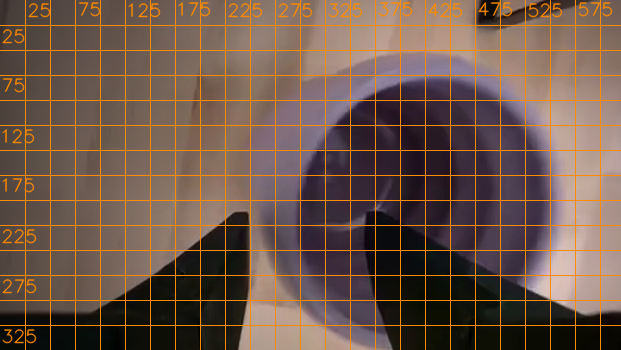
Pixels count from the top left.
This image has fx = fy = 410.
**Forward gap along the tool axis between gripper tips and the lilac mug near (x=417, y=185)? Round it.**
7cm

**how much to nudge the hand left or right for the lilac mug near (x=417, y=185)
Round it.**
Right 5cm

